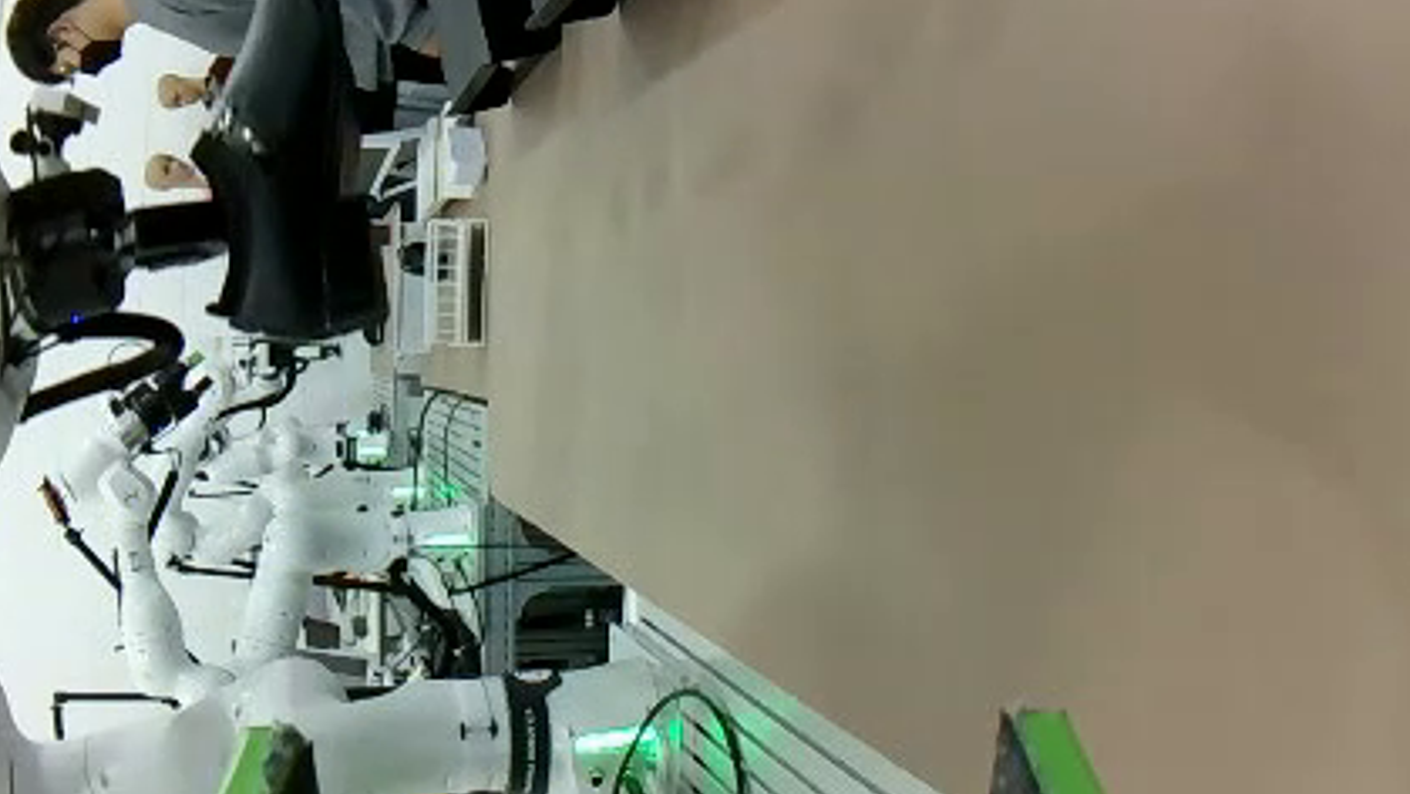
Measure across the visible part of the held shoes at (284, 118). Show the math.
Actual size: about 9.2 cm
Edges: (205, 128), (356, 110)
Apparent size = sqrt((356 - 205)^2 + (128 - 110)^2) = 152 px
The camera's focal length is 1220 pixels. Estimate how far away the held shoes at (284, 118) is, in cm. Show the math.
Distance = focal length * actual size / apparent size = 1220 * 9.2 / 152 = 73.8 cm
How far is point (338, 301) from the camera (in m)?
0.713
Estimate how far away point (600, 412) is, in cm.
86.5
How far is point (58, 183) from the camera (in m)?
0.702
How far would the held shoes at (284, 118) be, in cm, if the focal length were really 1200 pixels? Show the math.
Distance = focal length * actual size / apparent size = 1200 * 9.2 / 152 = 72.6 cm
